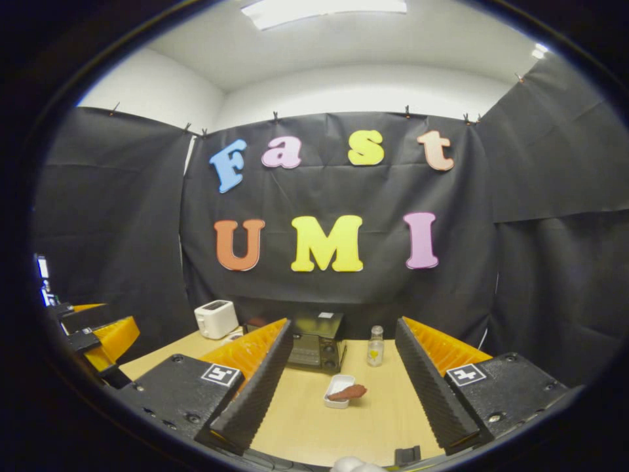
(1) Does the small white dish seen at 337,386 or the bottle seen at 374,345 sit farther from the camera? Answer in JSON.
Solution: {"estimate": "bottle"}
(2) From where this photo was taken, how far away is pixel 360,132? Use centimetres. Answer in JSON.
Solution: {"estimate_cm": 102.4}
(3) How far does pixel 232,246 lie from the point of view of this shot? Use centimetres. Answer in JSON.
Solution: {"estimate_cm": 110.9}
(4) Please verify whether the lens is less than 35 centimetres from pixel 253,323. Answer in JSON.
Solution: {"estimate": false}
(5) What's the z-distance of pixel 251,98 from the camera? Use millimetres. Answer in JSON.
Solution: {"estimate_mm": 1373}
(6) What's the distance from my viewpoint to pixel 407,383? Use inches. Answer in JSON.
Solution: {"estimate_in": 18.3}
